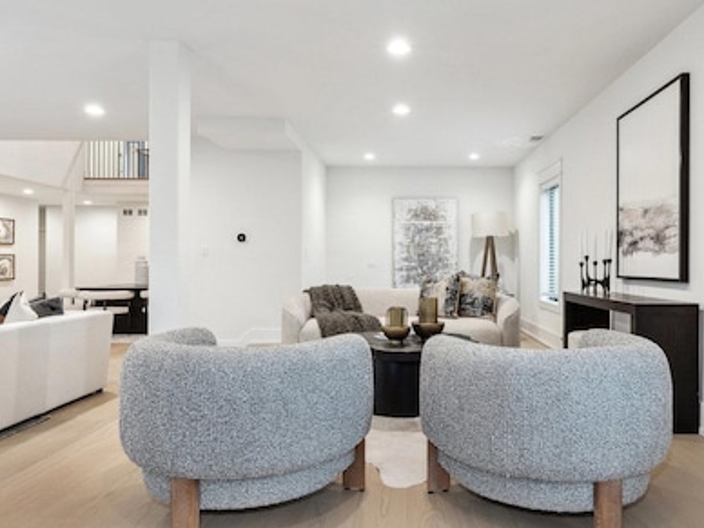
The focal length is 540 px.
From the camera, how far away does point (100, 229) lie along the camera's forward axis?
13.1 metres

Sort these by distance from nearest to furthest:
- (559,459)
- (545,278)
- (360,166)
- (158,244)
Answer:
1. (559,459)
2. (158,244)
3. (545,278)
4. (360,166)

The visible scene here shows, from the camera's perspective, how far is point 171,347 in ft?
6.80

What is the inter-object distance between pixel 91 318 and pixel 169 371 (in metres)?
2.66

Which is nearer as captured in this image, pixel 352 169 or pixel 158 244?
pixel 158 244

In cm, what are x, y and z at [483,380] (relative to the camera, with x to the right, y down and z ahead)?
(50, 44, 200)

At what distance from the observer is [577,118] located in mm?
5437

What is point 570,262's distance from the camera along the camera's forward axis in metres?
5.74

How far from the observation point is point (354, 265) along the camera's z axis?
882cm

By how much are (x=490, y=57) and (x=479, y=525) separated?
10.6 ft

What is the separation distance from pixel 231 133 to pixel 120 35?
2.30 m

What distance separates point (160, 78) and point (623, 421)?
3.61 metres

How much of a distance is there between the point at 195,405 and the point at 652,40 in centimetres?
373

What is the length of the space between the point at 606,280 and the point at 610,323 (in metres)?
0.49

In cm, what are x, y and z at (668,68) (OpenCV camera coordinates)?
(217, -134, 354)

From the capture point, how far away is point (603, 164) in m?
4.76

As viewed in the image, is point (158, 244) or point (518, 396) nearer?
point (518, 396)

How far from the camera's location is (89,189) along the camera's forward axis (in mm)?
10581

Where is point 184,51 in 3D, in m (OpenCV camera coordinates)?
(-1.18, -1.52, 4.04)

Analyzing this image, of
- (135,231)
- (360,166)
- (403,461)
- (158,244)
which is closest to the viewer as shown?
(403,461)

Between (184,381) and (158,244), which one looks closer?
(184,381)

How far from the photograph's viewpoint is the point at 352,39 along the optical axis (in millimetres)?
3750

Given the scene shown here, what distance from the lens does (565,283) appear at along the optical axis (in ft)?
19.4
